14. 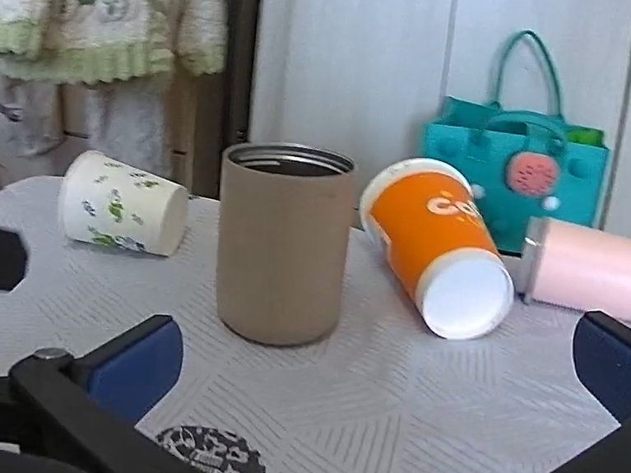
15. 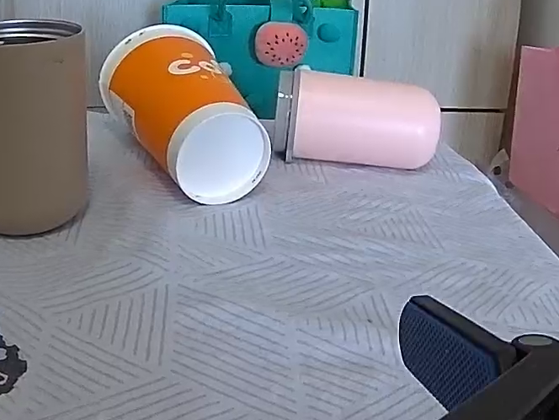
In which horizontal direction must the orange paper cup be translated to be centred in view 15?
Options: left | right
right
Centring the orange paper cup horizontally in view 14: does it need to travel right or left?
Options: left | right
left
